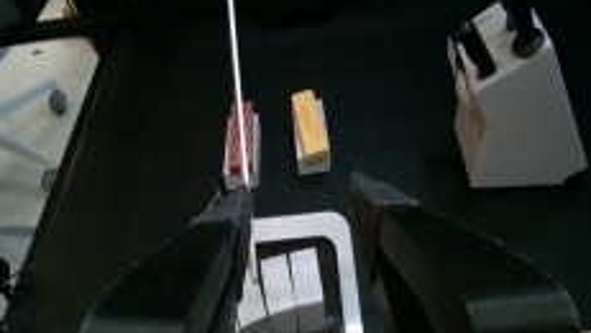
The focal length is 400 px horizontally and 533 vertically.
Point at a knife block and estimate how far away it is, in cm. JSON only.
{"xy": [515, 126], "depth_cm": 34.2}
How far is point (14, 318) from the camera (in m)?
0.366
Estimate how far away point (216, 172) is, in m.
0.439
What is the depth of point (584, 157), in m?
0.360
